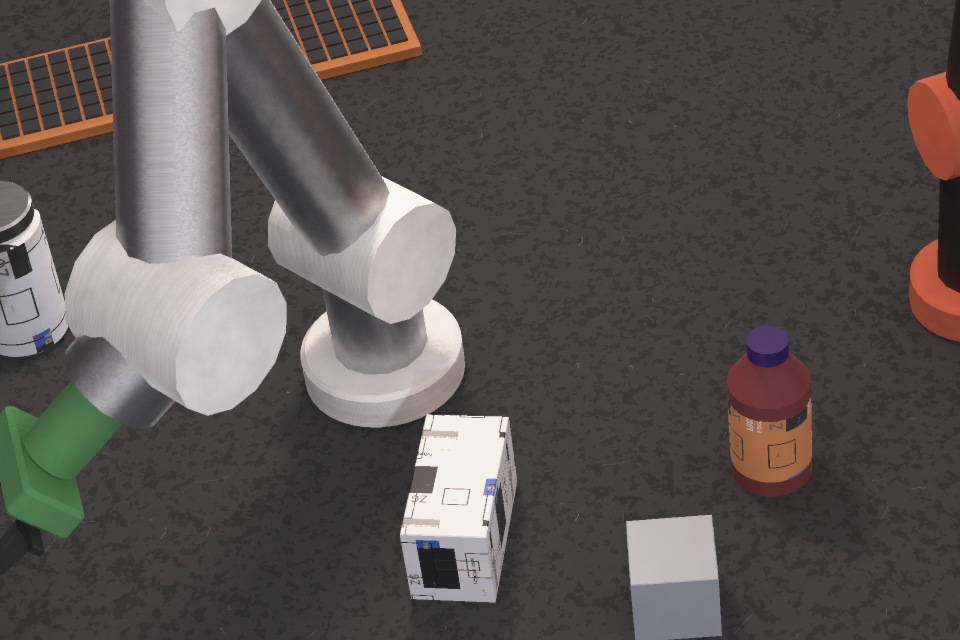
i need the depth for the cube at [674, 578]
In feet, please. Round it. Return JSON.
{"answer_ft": 6}

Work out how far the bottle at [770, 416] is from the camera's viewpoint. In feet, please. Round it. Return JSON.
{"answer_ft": 6}

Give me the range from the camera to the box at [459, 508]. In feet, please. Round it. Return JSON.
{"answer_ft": 6}

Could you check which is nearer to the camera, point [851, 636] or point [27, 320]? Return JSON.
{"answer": "point [851, 636]"}

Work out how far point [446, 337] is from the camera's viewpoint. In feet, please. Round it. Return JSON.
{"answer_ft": 6}

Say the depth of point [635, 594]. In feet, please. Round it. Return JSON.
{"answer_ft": 6}

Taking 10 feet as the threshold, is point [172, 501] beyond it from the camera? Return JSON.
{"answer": false}

